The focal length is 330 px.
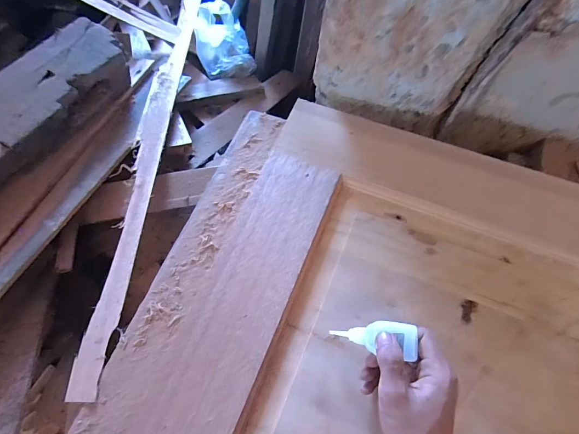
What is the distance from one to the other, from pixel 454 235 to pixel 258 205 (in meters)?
0.25

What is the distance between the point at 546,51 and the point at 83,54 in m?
0.71

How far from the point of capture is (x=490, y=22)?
0.42 meters

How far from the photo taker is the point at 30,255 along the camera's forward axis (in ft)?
1.54

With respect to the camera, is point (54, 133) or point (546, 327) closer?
point (546, 327)

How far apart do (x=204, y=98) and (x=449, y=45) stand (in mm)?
549

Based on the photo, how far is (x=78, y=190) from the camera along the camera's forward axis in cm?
52.8

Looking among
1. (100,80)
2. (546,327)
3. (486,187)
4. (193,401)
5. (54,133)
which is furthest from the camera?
(100,80)

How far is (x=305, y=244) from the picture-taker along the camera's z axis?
412mm

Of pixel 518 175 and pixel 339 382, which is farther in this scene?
pixel 518 175

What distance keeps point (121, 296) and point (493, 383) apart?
1.474ft

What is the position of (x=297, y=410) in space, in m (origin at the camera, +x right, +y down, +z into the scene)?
(0.008, 0.206, 0.339)

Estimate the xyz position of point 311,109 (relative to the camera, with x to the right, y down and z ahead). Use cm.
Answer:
(3.1, -15.8, 51.0)

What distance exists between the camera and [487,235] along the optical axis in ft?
1.44

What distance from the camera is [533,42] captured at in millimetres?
459

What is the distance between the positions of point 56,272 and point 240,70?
62.7cm

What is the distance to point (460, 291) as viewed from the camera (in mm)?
406

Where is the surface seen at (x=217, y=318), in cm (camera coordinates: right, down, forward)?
(-8.3, 11.7, 36.6)

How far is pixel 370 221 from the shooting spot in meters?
0.44

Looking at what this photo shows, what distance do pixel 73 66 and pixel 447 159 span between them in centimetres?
62.7

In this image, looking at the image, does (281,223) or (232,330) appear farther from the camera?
(281,223)

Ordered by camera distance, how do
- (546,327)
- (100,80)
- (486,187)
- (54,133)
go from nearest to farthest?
(546,327), (486,187), (54,133), (100,80)

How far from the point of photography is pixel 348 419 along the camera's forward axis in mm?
337
